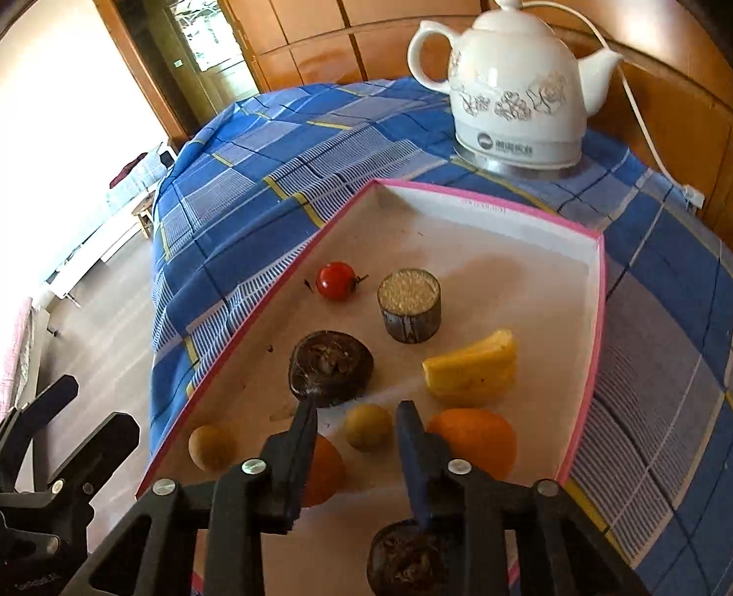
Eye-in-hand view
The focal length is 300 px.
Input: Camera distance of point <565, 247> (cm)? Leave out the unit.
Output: 17.4
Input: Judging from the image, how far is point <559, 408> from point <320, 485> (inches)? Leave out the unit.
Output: 4.9
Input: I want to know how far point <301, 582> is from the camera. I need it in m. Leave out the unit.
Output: 0.099
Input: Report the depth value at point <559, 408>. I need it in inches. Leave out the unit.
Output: 5.0
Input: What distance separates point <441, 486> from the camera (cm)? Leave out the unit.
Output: 6.8
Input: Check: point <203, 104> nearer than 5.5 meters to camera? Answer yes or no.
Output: Yes
